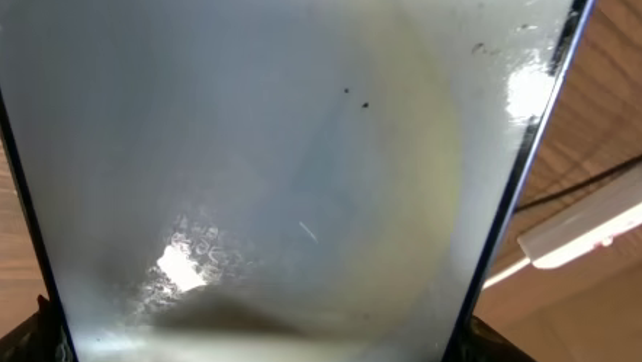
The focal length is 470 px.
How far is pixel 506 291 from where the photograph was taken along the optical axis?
570 millimetres

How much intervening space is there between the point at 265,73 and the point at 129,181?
26 mm

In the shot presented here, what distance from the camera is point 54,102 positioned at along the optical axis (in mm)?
59

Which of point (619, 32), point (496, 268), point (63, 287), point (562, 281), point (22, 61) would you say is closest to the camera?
point (22, 61)

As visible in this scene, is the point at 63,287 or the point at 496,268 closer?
the point at 63,287

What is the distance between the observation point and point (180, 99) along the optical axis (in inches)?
2.41

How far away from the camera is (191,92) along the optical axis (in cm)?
6.1

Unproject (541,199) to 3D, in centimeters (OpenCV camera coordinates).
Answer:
(15.4, 1.3, 35.4)

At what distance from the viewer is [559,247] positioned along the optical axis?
0.40 m

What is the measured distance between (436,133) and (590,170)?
314 mm

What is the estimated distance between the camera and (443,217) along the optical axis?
0.08m

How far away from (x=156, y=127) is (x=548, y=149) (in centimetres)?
27.0

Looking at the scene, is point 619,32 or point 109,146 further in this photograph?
point 619,32

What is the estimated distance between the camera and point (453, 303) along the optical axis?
86 mm

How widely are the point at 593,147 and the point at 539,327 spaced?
23.12 inches

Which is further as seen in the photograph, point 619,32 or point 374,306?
point 619,32

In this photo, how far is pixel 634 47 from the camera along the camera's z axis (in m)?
0.23

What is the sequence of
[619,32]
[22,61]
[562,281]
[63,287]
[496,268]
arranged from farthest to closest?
1. [562,281]
2. [496,268]
3. [619,32]
4. [63,287]
5. [22,61]

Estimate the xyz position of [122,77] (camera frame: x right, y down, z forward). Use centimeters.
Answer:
(-2.6, -1.4, 5.9)

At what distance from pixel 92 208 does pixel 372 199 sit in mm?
43

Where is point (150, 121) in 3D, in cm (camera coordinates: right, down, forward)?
(-2.3, -0.8, 6.2)

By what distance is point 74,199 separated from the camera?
6.8 centimetres

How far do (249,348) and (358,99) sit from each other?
51mm
